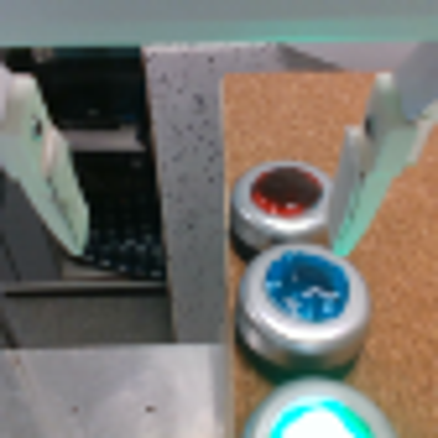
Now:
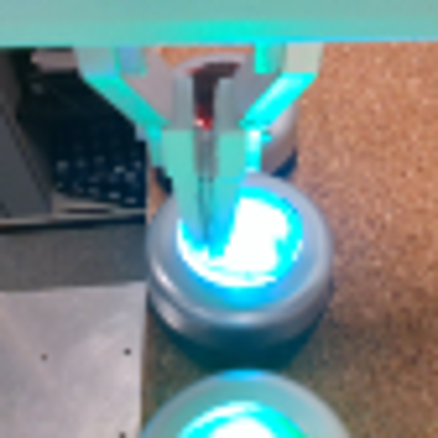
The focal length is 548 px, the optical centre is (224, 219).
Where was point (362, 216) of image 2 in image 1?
[387, 284]
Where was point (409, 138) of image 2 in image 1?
[420, 229]
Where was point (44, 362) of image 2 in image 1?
[71, 414]
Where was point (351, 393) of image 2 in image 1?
[383, 409]
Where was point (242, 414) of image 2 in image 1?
[317, 404]
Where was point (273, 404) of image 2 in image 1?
[338, 399]
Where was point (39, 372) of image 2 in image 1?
[66, 424]
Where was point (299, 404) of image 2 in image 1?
[355, 401]
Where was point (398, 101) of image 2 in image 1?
[412, 201]
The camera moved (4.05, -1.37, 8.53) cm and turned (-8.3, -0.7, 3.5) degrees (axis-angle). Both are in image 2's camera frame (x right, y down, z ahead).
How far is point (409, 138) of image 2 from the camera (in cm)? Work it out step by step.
Same point in image 1: (420, 229)
Lens distortion: small
With the camera's turn undone = (420, 229) rotated by (8.3, 0.7, -3.5) degrees = (427, 137)
Parallax in x = 427 − 409 = 18 px
Pixels from centre = 427 − 224 = 203 px
Depth = (focal length × move right − pixels from centre × move ahead) ÷ parallax = (548 × 4.05 − 203 × 8.53) ÷ 18 = (2219.4 − 1731.59) ÷ 18 = 487.81 ÷ 18 = 27.1 cm
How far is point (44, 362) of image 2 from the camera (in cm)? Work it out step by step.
Same point in image 1: (71, 414)
Lens distortion: small
With the camera's turn undone = (71, 414) rotated by (8.3, 0.7, -3.5) degrees = (93, 336)
Parallax in x = 93 − 44 = 49 px
Pixels from centre = 93 − 224 = -131 px
Depth = (focal length × move right − pixels from centre × move ahead) ÷ parallax = (548 × 4.05 − (-131) × 8.53) ÷ 49 = (2219.4 − (-1117.43)) ÷ 49 = 3336.83 ÷ 49 = 68.1 cm
